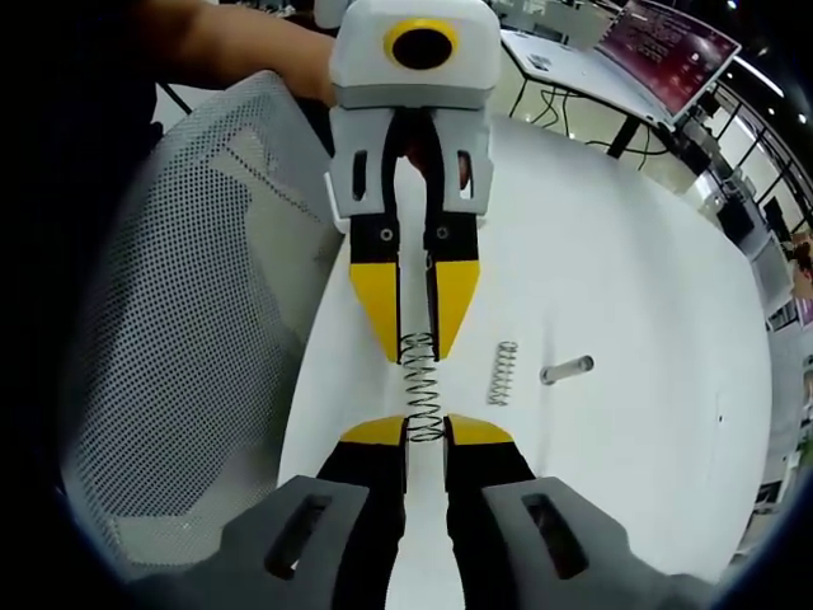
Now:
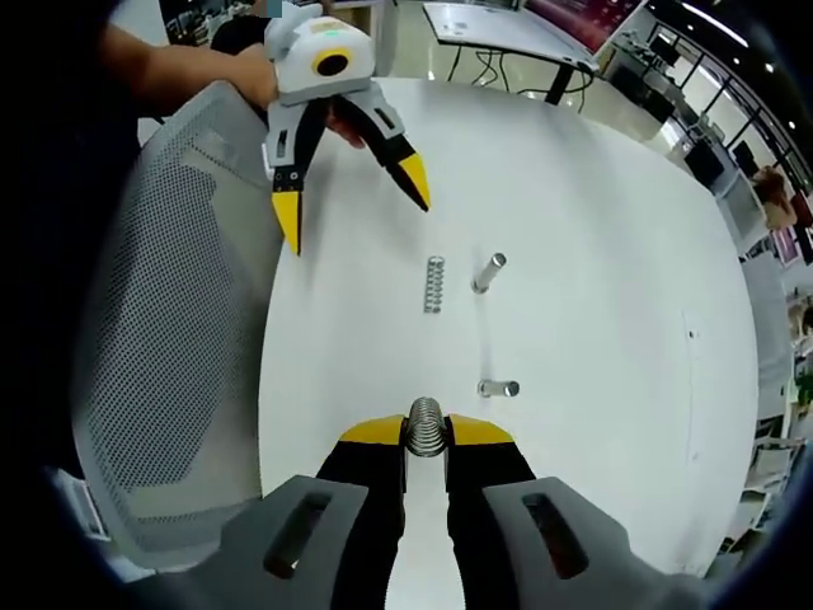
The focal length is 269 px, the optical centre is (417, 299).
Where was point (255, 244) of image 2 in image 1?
[292, 281]
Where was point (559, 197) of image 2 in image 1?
[627, 273]
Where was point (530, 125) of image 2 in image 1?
[600, 183]
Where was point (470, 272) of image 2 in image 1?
[540, 360]
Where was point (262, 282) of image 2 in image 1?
[295, 326]
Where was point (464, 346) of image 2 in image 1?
[523, 440]
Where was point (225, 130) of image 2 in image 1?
[271, 136]
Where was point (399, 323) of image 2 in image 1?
[459, 411]
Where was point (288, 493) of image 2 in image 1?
on the gripper
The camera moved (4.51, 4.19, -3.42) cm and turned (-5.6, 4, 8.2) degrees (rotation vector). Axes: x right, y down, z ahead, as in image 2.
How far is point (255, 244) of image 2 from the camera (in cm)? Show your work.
Match in image 1: (292, 281)
Lens distortion: too large to triangulate
Estimated depth ≈ 27.1 cm
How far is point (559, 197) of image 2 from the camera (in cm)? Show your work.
Match in image 1: (627, 273)
Lens distortion: too large to triangulate
Estimated depth ≈ 30.6 cm
